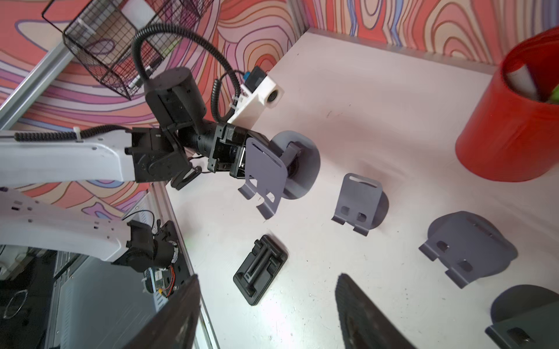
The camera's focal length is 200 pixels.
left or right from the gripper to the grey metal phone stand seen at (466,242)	right
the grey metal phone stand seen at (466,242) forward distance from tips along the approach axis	11.8 cm
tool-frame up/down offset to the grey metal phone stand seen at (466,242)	down 8.9 cm
